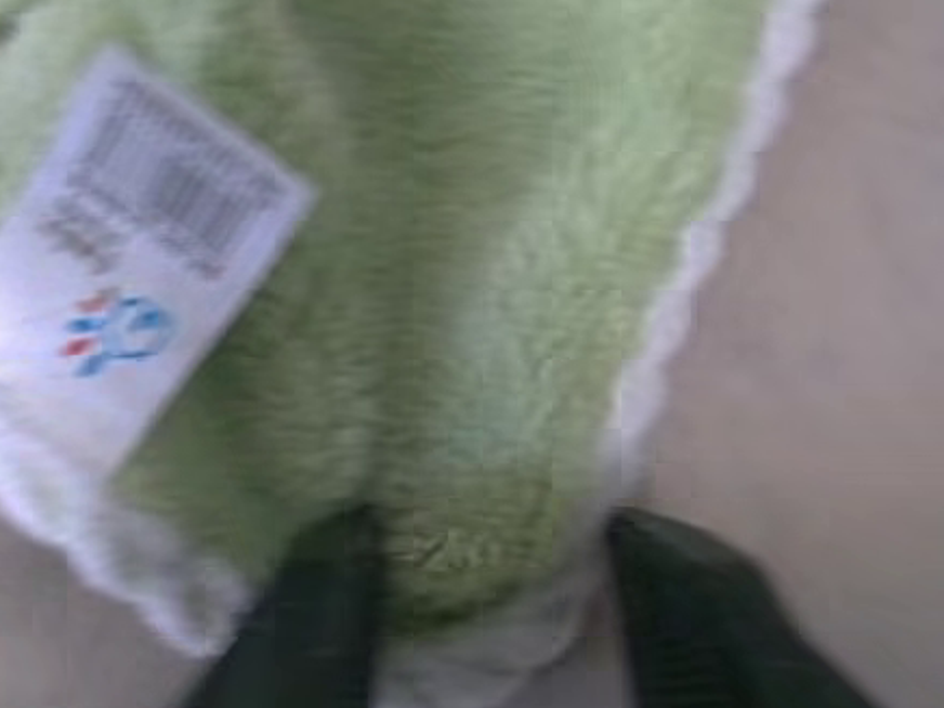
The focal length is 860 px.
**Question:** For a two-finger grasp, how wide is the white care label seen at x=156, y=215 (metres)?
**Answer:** 0.024 metres

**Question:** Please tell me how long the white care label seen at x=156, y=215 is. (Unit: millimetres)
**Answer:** 37 millimetres

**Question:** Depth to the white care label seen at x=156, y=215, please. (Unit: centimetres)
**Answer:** 8.5 centimetres

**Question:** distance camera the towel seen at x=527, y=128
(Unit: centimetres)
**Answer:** 9.7 centimetres

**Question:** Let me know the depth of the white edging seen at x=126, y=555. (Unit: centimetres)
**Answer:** 9.5 centimetres

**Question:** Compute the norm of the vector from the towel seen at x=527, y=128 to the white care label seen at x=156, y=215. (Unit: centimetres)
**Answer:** 4.2 centimetres

